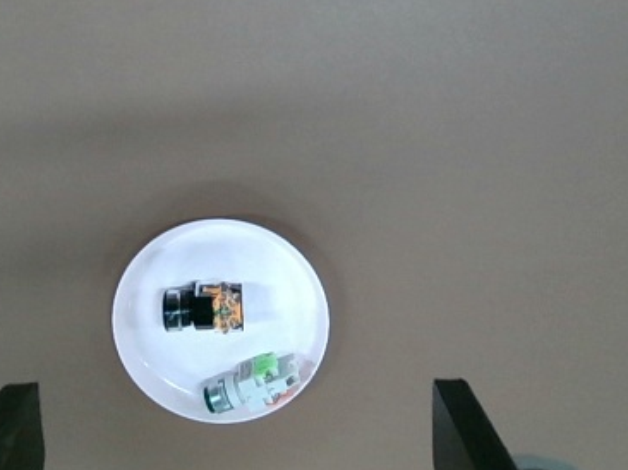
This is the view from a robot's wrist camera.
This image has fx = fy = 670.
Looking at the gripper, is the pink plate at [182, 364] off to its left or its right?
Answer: left
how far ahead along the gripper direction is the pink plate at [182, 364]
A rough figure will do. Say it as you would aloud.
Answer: forty centimetres
